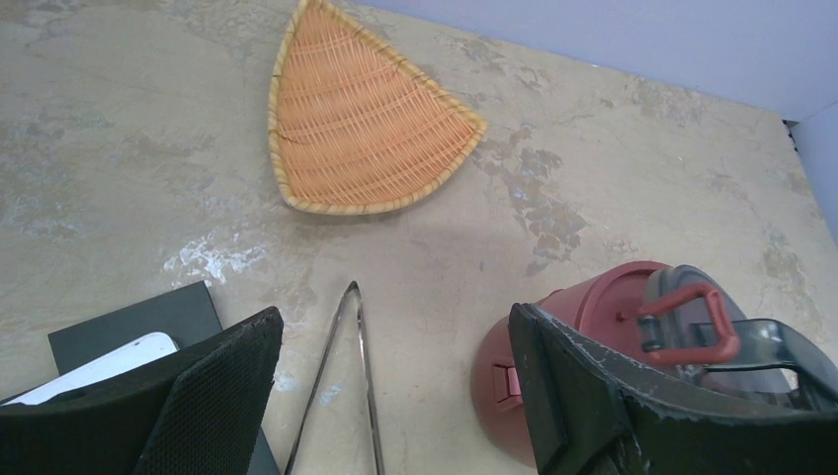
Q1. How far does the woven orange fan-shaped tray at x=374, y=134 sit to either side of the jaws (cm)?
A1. left by 4.7

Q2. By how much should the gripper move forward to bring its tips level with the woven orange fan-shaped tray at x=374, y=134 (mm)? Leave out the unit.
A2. 303

